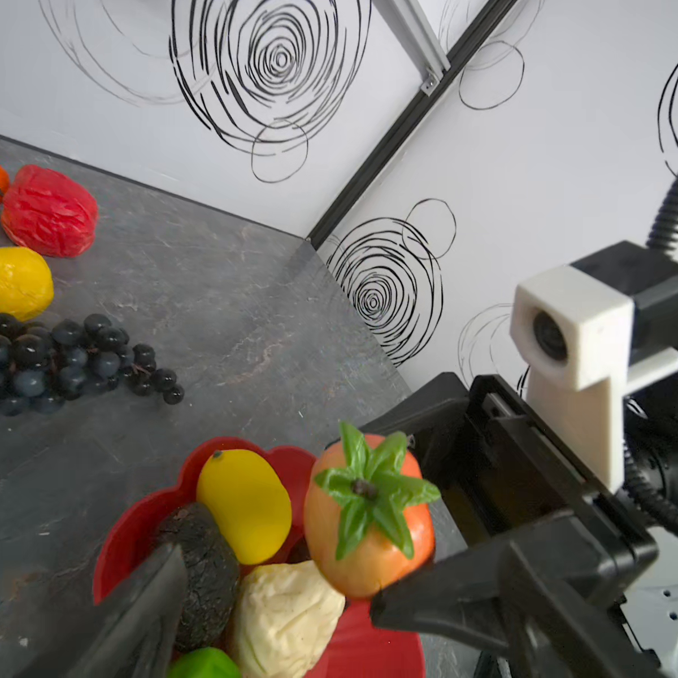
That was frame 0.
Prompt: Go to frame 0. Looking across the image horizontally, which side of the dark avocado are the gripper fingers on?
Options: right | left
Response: right

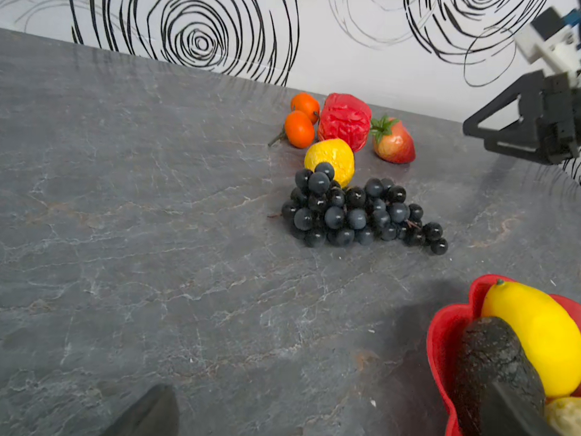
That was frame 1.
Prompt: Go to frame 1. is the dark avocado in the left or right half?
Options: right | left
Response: right

